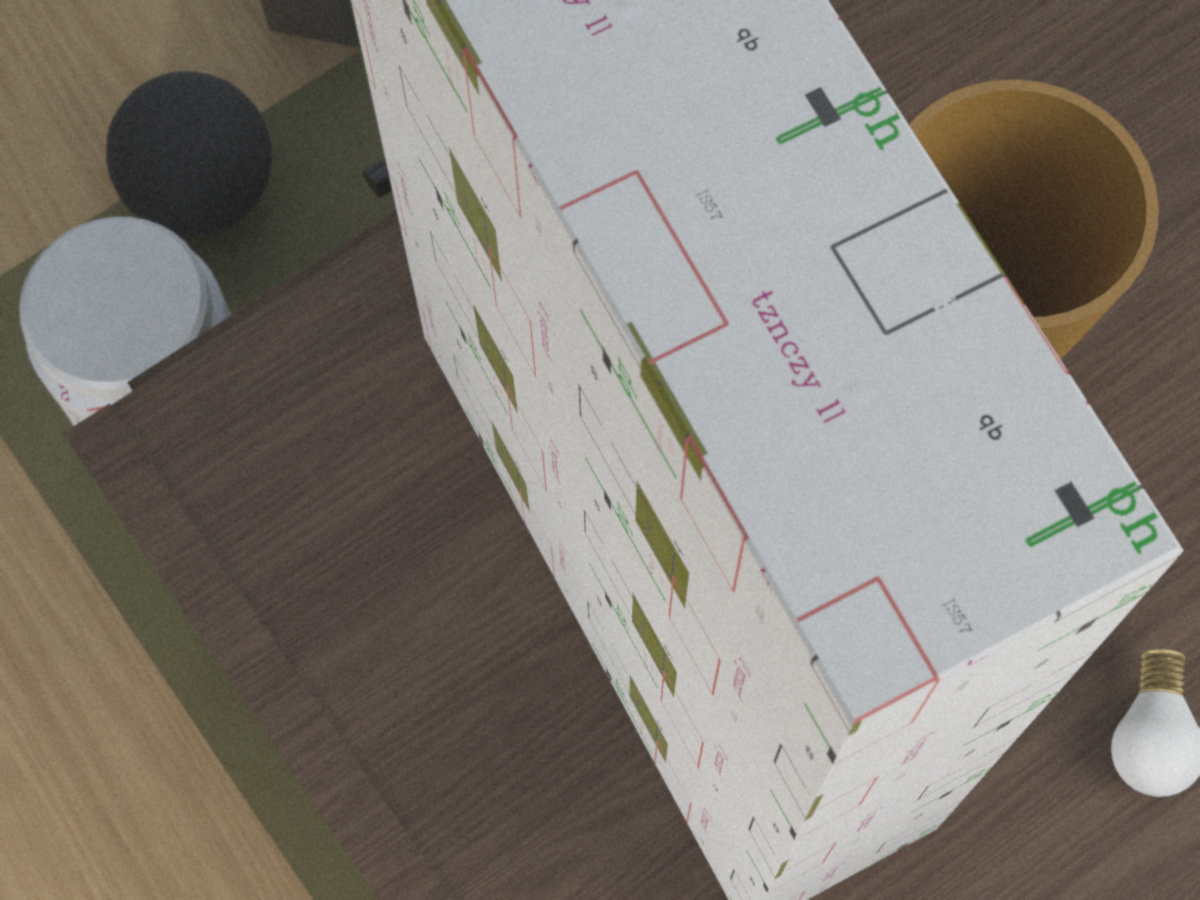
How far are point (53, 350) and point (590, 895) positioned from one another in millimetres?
292

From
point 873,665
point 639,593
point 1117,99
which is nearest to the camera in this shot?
point 873,665

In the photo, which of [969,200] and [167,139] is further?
[167,139]

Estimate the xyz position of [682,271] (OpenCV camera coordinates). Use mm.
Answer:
(13, -29, 344)

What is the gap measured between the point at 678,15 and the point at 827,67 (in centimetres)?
2.7

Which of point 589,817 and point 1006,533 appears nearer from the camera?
point 1006,533

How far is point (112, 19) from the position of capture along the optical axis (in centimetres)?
90.9

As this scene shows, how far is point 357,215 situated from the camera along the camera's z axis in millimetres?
878

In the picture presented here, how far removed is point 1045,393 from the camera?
336 mm

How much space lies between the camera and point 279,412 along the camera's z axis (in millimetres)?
620

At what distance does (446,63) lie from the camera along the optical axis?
14.88 inches

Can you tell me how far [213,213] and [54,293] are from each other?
0.345ft

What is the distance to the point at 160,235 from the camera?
29.60 inches

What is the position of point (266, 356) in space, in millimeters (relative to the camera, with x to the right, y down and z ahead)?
(-98, -27, 626)

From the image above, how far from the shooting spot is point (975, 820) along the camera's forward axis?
0.580 metres

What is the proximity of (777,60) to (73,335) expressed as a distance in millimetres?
439

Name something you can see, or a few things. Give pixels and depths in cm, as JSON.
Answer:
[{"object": "bulb", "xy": [1158, 730], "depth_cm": 56.4}]

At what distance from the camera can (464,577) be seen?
603 mm
